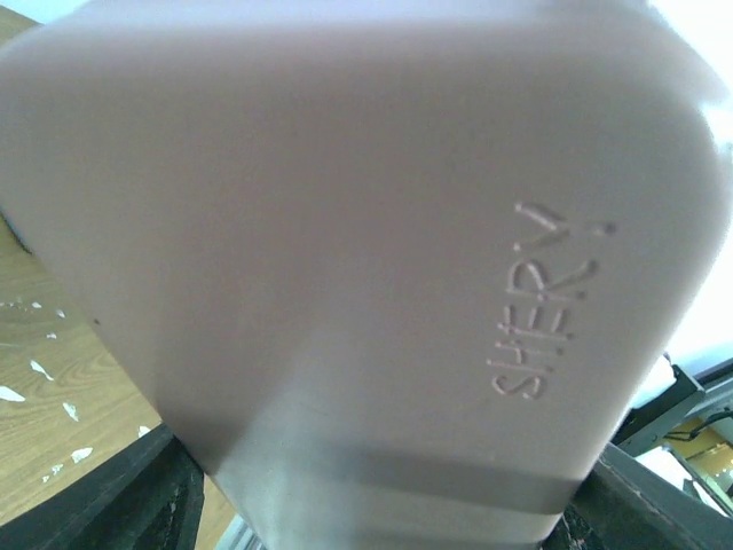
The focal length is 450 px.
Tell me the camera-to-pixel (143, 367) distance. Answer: It's roughly 2.8 inches from the lens.
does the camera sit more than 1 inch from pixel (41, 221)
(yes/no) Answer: yes
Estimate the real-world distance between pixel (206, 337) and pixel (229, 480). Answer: Approximately 1.7 inches.
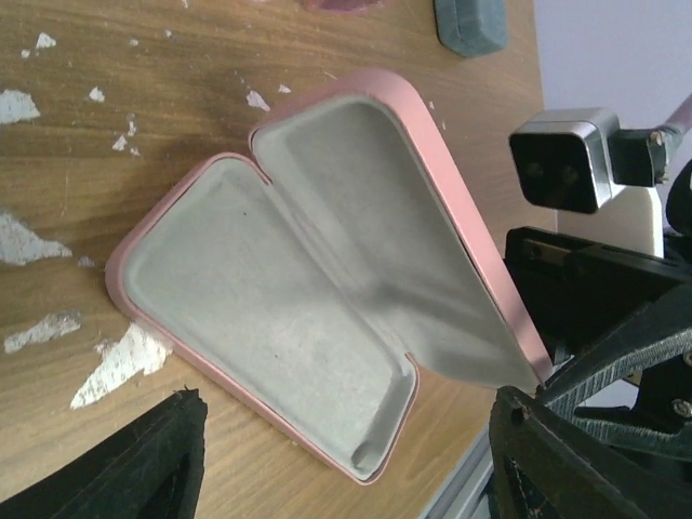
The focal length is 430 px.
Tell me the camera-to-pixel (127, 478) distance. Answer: It's roughly 2.6 inches from the lens.
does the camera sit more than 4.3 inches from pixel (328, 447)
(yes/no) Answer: yes
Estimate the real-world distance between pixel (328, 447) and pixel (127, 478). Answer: Approximately 5.9 inches.
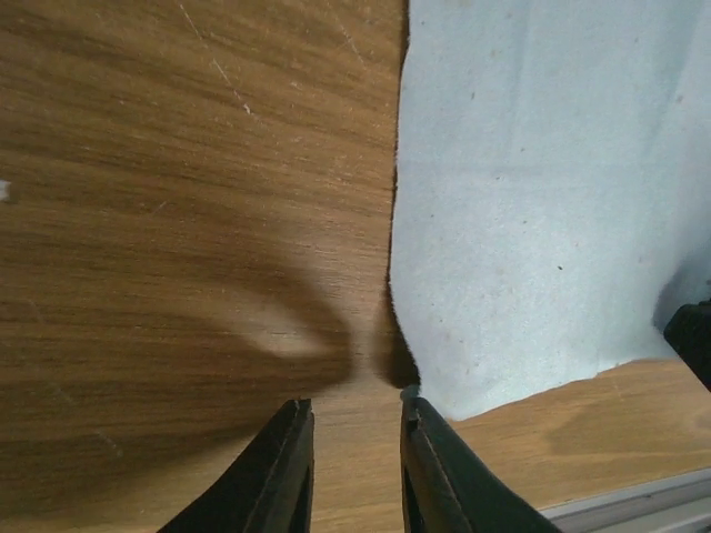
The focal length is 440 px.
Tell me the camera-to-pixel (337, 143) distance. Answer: It's roughly 3.4 inches from the lens.
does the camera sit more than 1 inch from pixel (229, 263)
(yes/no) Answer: yes
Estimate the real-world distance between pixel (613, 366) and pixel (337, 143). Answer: Approximately 5.4 inches.
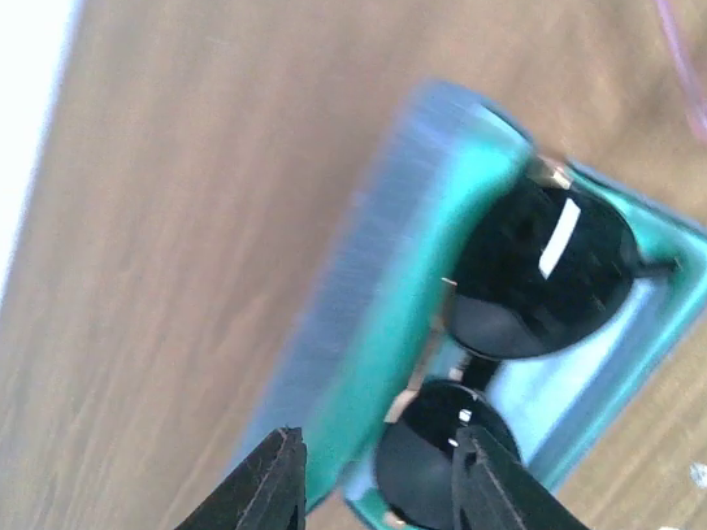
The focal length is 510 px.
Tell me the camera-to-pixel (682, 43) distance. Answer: It's roughly 6.1 inches from the lens.
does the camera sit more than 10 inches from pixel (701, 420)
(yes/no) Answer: no
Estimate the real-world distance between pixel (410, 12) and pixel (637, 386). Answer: Approximately 6.5 inches.
